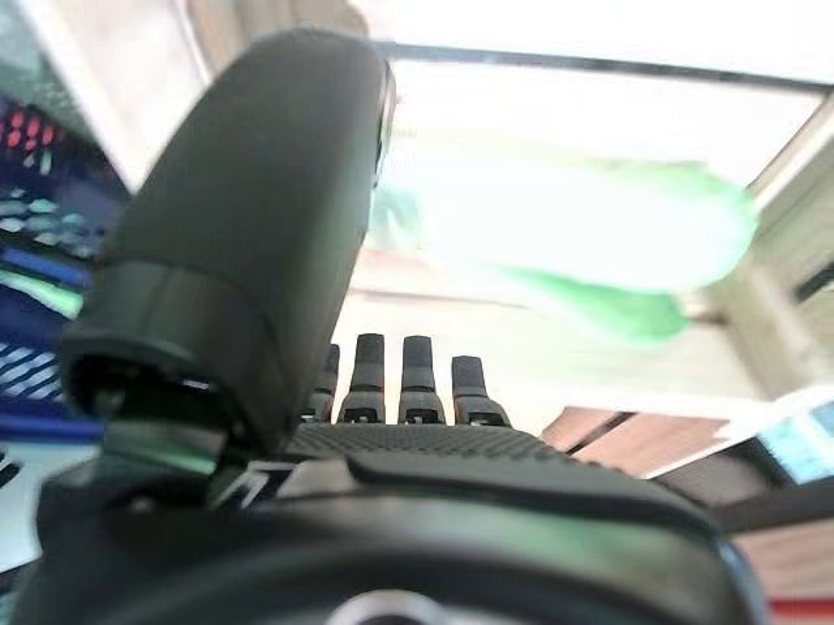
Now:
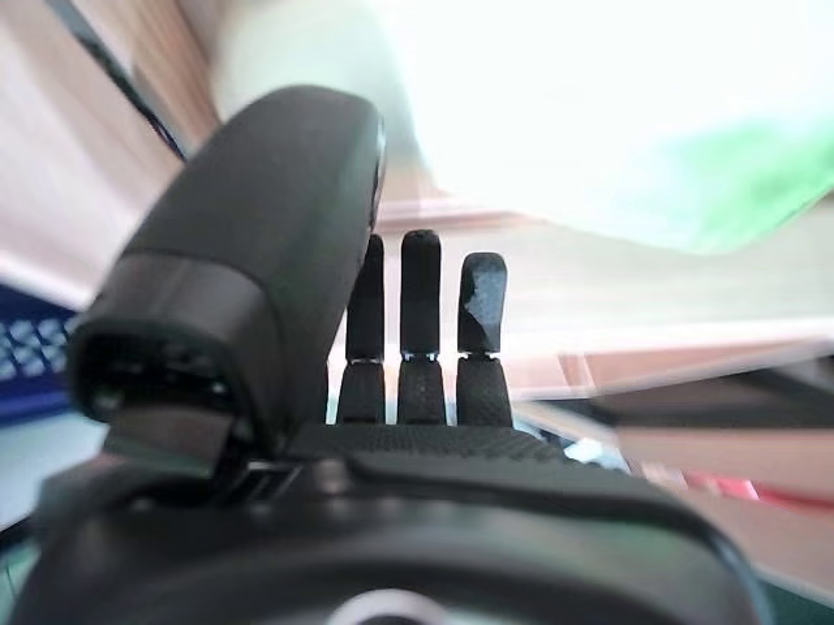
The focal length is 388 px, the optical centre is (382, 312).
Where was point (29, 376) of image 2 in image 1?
[30, 400]
